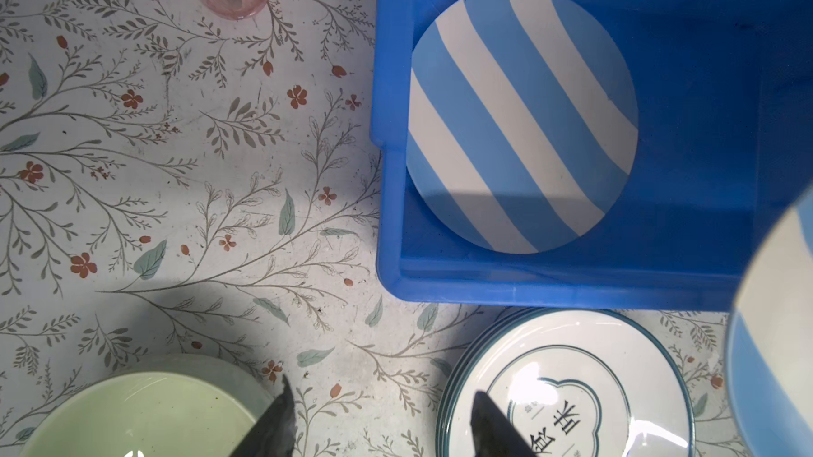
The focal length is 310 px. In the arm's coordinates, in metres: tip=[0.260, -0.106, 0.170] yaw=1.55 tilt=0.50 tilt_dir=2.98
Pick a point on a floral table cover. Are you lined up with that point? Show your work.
Floral table cover: at (164, 163)
Going straight down, the gripper lands at: (362, 307)
Gap right in the picture ≈ -0.157 m
Gap up in the picture ≈ 0.109 m
Picture right, in the arm's axes = (cos(yaw), sin(yaw)) = (cos(1.55), sin(1.55)) = (0.021, 1.000)
Picture up, in the arm's axes = (-sin(yaw), cos(yaw)) = (-1.000, 0.021)
Move = gap right × picture right + gap up × picture up = -0.157 × (0.021, 1.000) + 0.109 × (-1.000, 0.021) = (-0.112, -0.155) m
Target = tip + move = (0.260, -0.106) + (-0.112, -0.155) = (0.148, -0.261) m
Distance to move = √((-0.112)² + (-0.155)²) = 0.191 m
Lined up (within 0.02 m)? 0.191 ≥ 0.02, so no
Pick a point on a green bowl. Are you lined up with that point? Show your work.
Green bowl: at (134, 444)
Going straight down, the gripper lands at: (362, 307)
Gap right in the picture ≈ -0.180 m
Gap up in the picture ≈ -0.099 m
Picture right, in the arm's axes = (cos(yaw), sin(yaw)) = (cos(1.55), sin(1.55)) = (0.021, 1.000)
Picture up, in the arm's axes = (-sin(yaw), cos(yaw)) = (-1.000, 0.021)
Move = gap right × picture right + gap up × picture up = -0.180 × (0.021, 1.000) + (-0.099) × (-1.000, 0.021) = (0.095, -0.182) m
Target = tip + move = (0.260, -0.106) + (0.095, -0.182) = (0.355, -0.288) m
Distance to move = √(0.095² + (-0.182)²) = 0.205 m
Lined up (within 0.02 m)? 0.205 ≥ 0.02, so no
